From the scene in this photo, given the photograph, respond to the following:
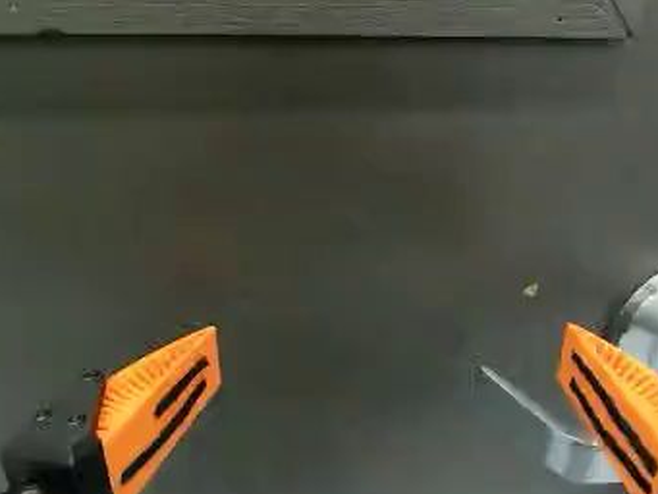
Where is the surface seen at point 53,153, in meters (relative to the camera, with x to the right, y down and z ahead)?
(-0.095, -0.033, 0.170)

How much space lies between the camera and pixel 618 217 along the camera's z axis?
19.8 centimetres

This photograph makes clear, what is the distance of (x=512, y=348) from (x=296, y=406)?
0.363 feet

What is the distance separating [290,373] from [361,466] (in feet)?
0.25

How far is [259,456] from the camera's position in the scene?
0.24 meters

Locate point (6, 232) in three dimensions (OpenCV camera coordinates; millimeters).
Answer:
(-117, -6, 181)

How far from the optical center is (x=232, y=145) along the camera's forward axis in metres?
0.17

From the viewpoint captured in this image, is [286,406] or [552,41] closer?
[552,41]

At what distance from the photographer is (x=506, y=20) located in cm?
15.0

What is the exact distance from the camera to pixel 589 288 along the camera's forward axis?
0.700 feet

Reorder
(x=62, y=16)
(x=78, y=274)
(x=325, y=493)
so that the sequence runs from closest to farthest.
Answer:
(x=62, y=16) → (x=78, y=274) → (x=325, y=493)

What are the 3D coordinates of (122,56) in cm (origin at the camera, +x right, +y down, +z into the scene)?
(-6.7, -6.3, 15.7)

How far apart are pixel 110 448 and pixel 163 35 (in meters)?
0.12

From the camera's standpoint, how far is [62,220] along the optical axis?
18.1cm

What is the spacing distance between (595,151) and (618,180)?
0.064 feet

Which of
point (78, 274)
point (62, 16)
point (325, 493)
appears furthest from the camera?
point (325, 493)

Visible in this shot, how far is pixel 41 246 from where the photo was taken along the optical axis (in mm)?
184

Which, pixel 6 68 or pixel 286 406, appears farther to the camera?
pixel 286 406

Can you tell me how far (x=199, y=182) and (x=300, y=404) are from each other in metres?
0.12

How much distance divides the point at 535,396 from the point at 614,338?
5.2cm

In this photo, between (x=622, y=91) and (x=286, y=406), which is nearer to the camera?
(x=622, y=91)

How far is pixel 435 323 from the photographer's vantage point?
0.21 m

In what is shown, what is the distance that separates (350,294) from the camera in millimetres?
204
